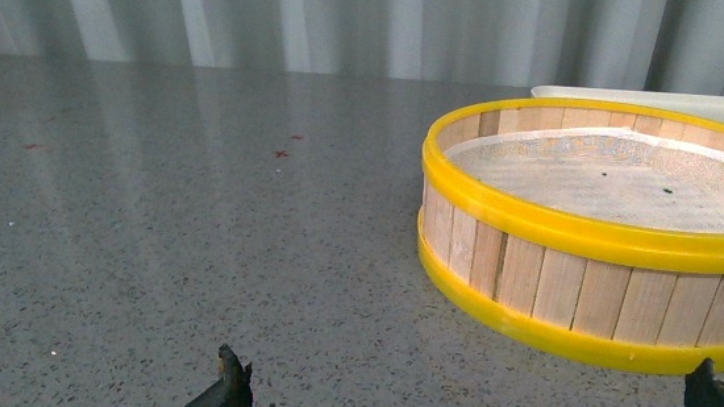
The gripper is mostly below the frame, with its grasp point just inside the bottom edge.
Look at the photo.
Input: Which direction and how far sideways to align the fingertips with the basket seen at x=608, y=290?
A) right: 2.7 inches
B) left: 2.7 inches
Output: A)
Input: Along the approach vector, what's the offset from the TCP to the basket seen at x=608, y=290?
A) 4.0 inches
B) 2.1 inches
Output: A)
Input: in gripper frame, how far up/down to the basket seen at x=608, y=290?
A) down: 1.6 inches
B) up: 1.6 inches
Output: A)
